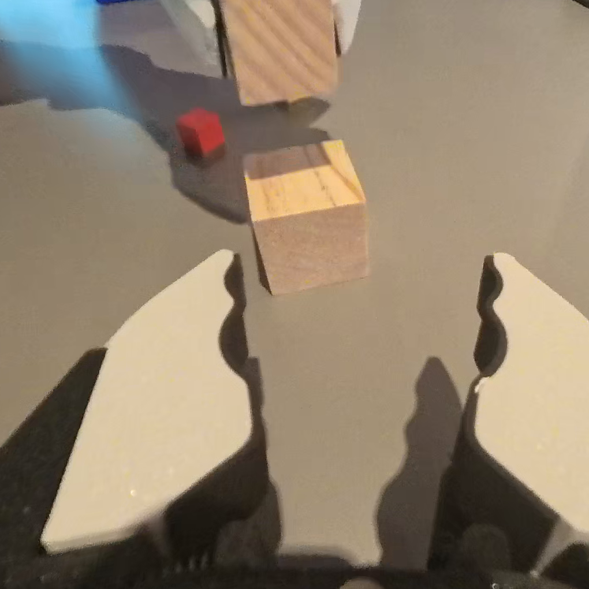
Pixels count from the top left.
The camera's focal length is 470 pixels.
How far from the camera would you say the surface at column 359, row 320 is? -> I'd estimate 22.3 cm.
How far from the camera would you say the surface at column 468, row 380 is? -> I'd estimate 19.4 cm.
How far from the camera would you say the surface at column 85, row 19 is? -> I'd estimate 51.8 cm.
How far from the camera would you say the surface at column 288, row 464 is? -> I'd estimate 18.4 cm.
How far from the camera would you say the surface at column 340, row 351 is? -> I'd estimate 21.3 cm.
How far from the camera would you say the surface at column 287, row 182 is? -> I'd estimate 21.8 cm.
